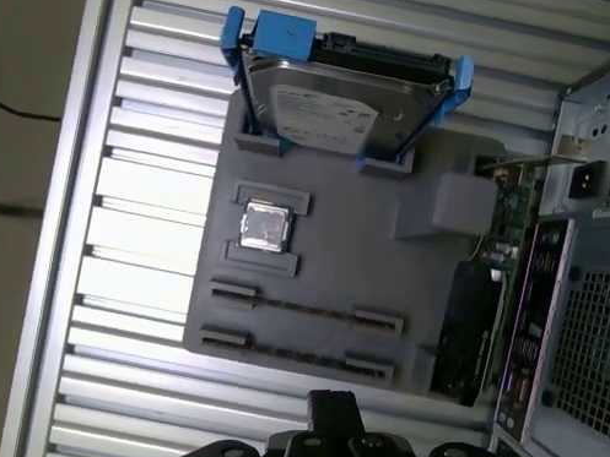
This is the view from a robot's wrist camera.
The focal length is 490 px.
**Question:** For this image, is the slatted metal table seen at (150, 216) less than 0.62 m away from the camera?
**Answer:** yes

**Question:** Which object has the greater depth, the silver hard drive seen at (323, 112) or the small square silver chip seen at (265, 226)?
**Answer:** the small square silver chip

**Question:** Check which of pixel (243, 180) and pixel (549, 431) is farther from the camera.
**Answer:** pixel (243, 180)

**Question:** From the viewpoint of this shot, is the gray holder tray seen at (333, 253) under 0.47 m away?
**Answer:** yes

